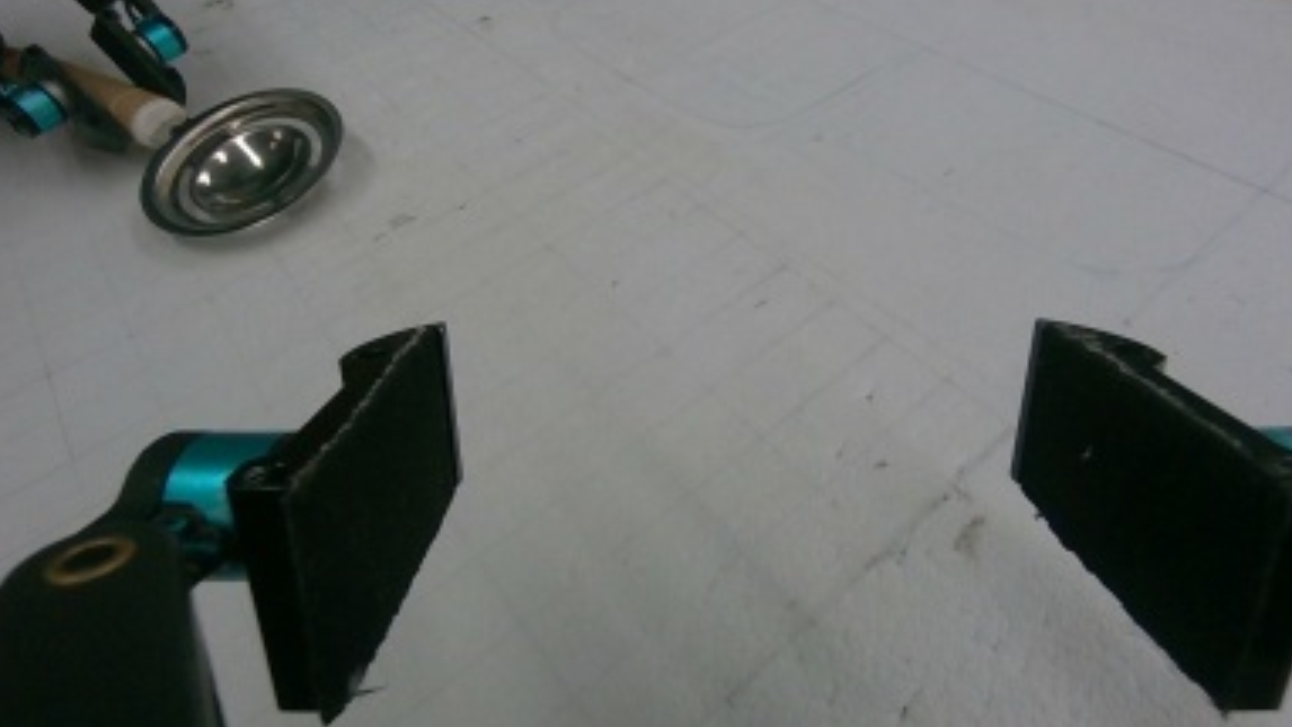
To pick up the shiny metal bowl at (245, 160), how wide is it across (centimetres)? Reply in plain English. The shiny metal bowl at (245, 160) is roughly 7cm across.
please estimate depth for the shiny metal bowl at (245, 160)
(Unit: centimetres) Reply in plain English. The shiny metal bowl at (245, 160) is at a depth of 27cm.
